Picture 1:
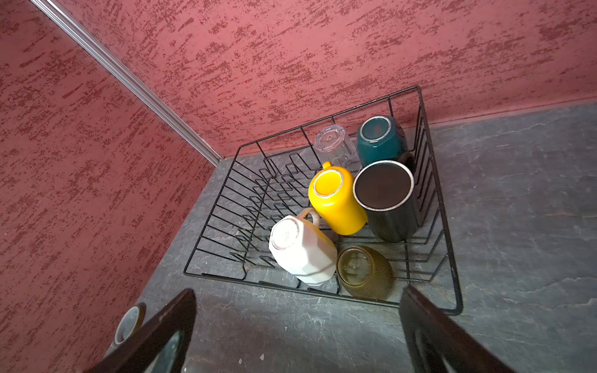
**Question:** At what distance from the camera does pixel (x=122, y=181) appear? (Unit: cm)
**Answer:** 67

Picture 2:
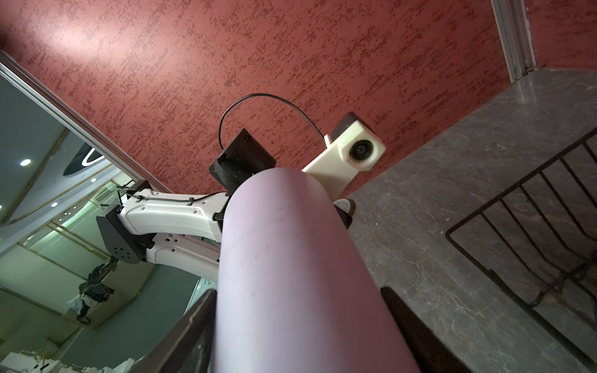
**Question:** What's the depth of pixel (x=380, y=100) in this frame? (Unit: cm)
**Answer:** 59

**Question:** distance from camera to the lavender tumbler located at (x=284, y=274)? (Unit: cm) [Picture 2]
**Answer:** 7

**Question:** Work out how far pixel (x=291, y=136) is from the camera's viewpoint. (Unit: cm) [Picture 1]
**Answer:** 66

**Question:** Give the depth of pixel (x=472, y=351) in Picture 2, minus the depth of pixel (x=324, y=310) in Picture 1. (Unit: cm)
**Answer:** -9

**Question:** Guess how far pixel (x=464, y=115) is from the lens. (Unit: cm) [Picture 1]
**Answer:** 43

